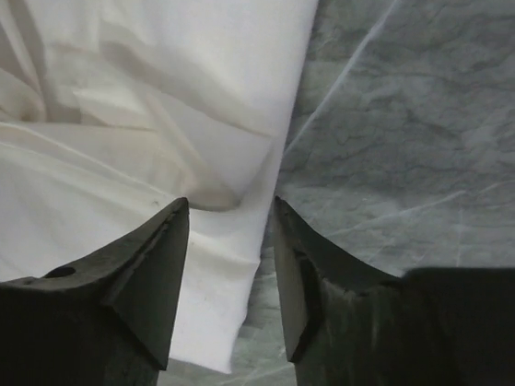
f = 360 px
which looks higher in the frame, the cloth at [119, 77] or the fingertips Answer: the cloth at [119, 77]
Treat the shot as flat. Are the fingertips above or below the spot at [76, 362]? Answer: above
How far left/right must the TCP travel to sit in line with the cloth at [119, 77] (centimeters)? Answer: 5.1 left
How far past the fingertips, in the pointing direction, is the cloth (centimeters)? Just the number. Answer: 5.3
